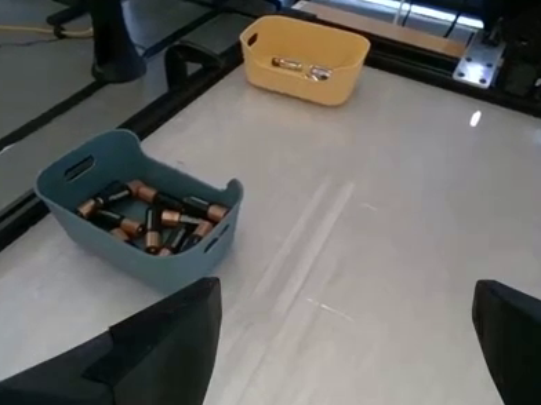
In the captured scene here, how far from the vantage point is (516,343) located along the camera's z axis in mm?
82

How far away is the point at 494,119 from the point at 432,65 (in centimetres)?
12.9

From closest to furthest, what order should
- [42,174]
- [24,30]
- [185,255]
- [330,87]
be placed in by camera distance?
[185,255]
[42,174]
[330,87]
[24,30]

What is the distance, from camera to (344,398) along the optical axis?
1.011 feet

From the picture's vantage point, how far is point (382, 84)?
24.77 inches

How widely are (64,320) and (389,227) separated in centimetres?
29.4

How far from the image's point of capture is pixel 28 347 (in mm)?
329

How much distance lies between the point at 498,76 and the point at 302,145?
30.3cm

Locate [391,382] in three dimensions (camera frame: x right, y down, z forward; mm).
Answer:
(89, 132, 317)

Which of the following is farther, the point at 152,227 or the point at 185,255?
the point at 152,227

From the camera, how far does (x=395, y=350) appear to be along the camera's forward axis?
0.336 metres

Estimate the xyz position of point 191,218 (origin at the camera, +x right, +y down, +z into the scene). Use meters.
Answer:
(-0.070, 0.014, 0.400)

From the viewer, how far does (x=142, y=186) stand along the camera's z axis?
430 millimetres

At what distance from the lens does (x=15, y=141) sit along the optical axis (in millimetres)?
1930

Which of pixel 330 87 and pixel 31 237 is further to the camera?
pixel 330 87

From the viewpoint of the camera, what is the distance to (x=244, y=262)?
0.393 m

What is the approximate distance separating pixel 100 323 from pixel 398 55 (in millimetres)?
555

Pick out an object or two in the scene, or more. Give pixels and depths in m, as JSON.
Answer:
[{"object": "orange bin", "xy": [304, 59], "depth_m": 0.637}, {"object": "blue bin", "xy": [137, 218], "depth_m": 0.415}]
